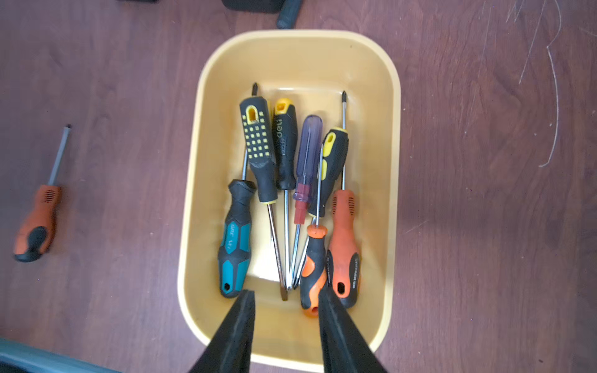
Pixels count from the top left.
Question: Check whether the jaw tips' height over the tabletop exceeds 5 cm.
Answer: yes

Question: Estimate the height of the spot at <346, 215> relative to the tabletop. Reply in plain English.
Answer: It's 2.8 cm up.

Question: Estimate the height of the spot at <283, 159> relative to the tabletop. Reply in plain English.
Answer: Its height is 2.6 cm.

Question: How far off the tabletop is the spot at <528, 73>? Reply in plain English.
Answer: Its height is 0.0 cm.

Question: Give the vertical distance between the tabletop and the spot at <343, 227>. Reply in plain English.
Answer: It's 2.9 cm up.

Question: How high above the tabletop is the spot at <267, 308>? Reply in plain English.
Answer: Its height is 1.8 cm.

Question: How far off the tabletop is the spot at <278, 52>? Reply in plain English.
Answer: It's 4.8 cm up.

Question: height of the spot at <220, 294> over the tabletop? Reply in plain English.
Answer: It's 2.7 cm up.

